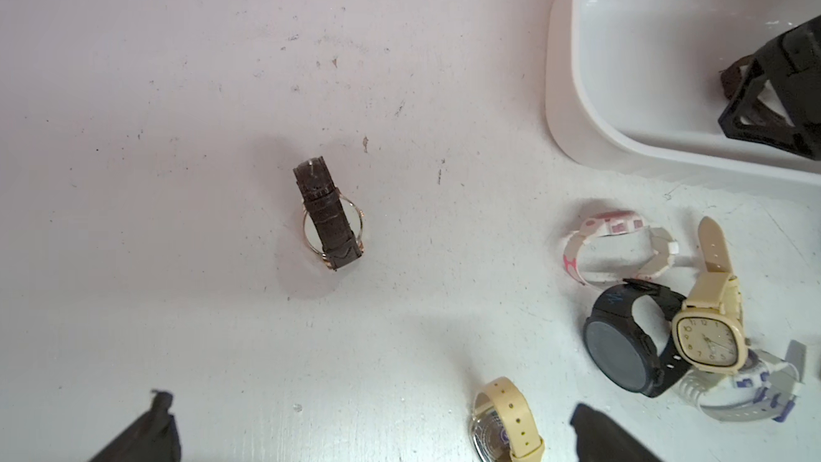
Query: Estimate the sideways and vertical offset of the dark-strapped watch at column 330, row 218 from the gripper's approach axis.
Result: Left 2.1 centimetres, down 2.4 centimetres
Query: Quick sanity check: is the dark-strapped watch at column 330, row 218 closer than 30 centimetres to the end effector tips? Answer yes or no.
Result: Yes
